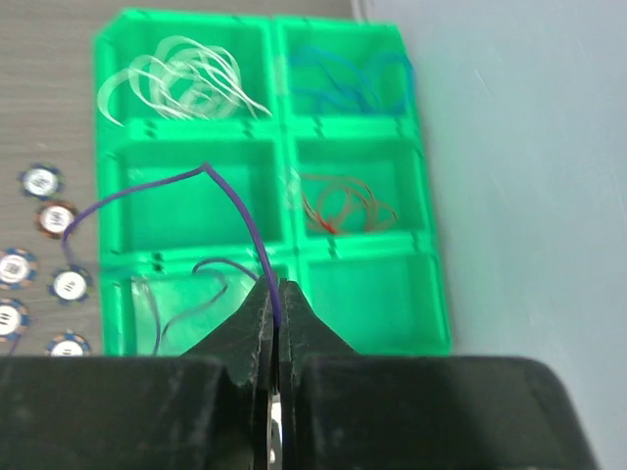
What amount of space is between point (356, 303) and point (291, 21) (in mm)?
308

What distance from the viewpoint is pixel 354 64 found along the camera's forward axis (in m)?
0.51

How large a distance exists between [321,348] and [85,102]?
1.500 feet

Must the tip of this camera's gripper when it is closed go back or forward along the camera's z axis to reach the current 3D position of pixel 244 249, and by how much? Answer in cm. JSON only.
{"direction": "forward", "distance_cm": 23.3}

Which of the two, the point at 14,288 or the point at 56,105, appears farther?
the point at 56,105

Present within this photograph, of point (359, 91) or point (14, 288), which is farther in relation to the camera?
point (359, 91)

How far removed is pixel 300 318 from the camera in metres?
0.10

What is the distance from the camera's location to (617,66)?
0.984ft

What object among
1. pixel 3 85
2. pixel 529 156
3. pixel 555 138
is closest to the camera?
pixel 555 138

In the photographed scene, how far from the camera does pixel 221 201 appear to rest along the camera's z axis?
459 mm

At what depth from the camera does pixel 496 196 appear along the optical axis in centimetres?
41.7

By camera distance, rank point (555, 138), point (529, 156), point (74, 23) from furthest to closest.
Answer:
point (74, 23) → point (529, 156) → point (555, 138)

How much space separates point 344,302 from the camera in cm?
48.2

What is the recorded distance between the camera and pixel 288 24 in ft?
1.40

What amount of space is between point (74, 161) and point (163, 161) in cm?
9.5

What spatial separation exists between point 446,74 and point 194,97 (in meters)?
0.28

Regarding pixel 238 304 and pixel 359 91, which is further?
pixel 359 91

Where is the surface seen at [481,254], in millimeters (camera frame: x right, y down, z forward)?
(170, 20, 443)

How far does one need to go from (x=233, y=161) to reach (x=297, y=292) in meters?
0.35

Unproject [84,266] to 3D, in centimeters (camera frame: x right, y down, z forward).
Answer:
(-23.0, 3.2, 40.9)

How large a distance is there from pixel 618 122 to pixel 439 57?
8.88 inches

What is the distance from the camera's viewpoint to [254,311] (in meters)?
0.10

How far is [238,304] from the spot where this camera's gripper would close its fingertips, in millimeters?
310

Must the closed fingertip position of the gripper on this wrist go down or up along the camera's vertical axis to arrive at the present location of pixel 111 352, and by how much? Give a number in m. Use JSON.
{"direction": "down", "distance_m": 0.088}

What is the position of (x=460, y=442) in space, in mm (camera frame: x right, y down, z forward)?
(11, 15, 31)

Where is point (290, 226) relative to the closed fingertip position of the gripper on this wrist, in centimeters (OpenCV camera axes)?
(-0.9, -2.5, 24.6)

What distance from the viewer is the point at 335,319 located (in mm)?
476
